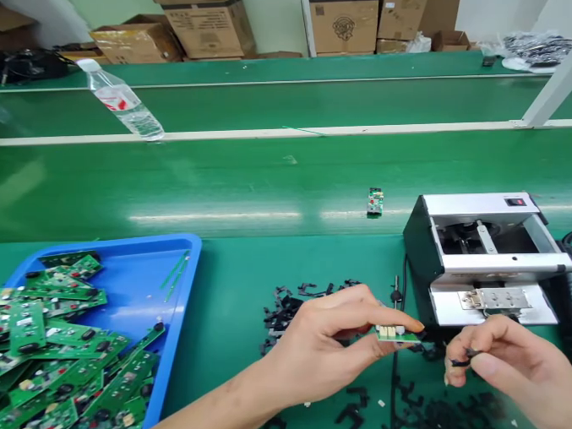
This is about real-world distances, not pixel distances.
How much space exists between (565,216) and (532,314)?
321mm

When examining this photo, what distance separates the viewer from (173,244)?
47.7cm

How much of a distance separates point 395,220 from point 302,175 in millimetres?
246

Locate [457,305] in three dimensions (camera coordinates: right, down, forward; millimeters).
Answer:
(187, 134, 262)

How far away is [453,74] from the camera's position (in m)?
0.900

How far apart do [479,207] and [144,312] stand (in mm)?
485

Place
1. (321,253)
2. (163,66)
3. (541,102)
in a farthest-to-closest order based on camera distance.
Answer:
1. (163,66)
2. (541,102)
3. (321,253)

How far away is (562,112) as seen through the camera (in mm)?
888

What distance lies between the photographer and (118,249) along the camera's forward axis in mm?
502

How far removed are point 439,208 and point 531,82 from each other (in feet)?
3.559

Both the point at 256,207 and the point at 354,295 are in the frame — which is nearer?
the point at 354,295

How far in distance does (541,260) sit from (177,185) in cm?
66.4

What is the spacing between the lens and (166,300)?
16.81 inches

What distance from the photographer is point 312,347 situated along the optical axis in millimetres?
198

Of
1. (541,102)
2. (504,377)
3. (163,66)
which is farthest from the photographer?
(163,66)

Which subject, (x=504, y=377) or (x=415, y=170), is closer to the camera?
(x=504, y=377)

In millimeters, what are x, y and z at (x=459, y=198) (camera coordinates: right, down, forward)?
(201, -25, 275)

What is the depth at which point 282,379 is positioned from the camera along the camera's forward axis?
20.0cm

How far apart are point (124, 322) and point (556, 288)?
60.4 cm

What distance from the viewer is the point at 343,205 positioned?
1.627ft

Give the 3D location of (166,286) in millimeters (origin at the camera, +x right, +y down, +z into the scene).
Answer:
(-174, 144, 446)

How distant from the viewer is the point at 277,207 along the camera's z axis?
1.746ft

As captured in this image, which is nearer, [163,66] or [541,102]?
[541,102]
